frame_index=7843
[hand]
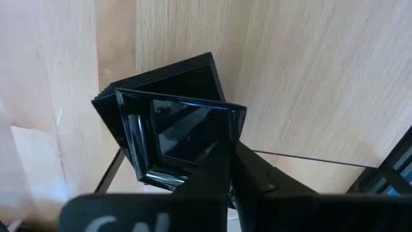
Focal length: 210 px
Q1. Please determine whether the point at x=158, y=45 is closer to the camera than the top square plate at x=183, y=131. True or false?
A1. False

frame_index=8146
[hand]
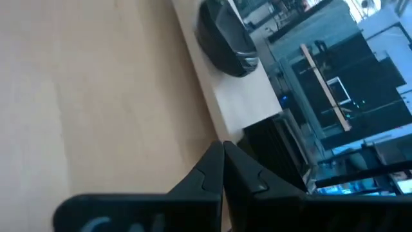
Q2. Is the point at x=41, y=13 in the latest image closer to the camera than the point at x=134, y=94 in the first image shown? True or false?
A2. False

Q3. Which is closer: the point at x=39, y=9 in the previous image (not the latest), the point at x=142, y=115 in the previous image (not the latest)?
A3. The point at x=142, y=115 in the previous image (not the latest)

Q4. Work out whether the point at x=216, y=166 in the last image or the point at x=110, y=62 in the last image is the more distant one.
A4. The point at x=110, y=62 in the last image

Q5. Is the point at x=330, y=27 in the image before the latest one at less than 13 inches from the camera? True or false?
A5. True

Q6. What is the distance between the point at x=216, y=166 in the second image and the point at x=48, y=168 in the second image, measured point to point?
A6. About 4.5 inches

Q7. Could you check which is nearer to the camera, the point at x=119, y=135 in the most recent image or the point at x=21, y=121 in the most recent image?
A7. The point at x=21, y=121 in the most recent image

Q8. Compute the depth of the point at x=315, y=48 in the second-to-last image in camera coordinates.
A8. About 7.1 inches

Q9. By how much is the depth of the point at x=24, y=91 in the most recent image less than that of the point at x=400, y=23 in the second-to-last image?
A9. 1.3 inches

